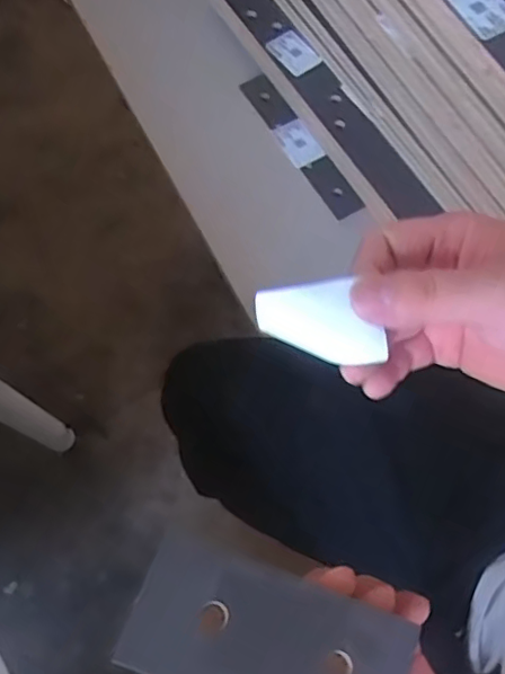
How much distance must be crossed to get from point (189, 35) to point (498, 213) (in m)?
0.484

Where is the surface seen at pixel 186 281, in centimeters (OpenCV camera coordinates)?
(-15.1, -12.7, 147.9)

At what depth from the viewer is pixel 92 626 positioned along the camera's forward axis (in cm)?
116.8

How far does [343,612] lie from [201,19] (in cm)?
81.2

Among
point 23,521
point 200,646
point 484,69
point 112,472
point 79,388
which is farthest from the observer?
point 79,388

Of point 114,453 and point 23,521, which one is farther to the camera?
point 114,453

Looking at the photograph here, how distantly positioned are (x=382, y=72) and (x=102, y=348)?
37.18 inches

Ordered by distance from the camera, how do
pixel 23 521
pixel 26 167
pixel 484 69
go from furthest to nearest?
pixel 26 167
pixel 23 521
pixel 484 69

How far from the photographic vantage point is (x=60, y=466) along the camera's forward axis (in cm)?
119.0

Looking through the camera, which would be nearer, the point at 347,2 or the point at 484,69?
the point at 484,69

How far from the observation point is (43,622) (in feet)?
3.741

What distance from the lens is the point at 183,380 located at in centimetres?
58.4

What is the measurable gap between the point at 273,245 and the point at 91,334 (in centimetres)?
81.7

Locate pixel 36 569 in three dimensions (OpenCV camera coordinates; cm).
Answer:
(-39.1, 42.2, 114.9)

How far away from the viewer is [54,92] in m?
1.649

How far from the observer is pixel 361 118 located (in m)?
0.749

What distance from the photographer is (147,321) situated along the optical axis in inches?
57.84

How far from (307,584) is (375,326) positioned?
0.390 feet

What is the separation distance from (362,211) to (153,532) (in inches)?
31.41

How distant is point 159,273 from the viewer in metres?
1.479

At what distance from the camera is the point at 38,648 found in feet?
3.692

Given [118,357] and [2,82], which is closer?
[118,357]

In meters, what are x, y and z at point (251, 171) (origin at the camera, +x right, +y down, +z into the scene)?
(0.000, -0.192, 0.759)
